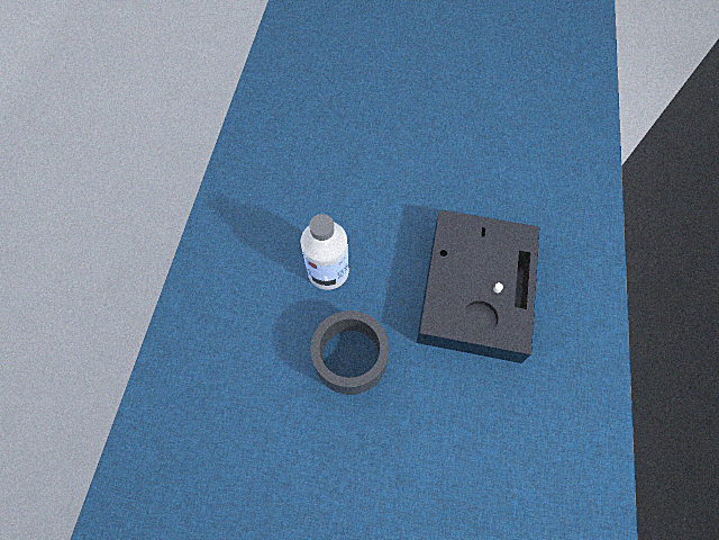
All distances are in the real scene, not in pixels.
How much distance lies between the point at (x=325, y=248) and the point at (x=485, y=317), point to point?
~230 mm
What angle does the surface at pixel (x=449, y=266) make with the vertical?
~90 degrees
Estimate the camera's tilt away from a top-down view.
~25 degrees
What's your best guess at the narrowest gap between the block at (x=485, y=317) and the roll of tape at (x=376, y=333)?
~42 mm
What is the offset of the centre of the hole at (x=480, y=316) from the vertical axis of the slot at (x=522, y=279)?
~81 mm
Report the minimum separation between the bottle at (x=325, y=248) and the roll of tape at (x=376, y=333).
~54 mm
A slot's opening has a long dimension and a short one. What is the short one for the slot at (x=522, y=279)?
~16 mm
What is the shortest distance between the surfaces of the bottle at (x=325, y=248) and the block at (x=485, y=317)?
~112 mm
